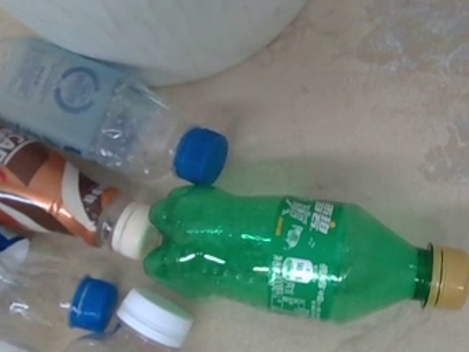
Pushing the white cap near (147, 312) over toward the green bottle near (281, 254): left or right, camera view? Right
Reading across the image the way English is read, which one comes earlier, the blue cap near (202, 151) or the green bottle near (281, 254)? The blue cap
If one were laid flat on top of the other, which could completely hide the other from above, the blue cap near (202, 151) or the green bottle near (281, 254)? The green bottle
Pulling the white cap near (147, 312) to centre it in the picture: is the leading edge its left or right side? Right
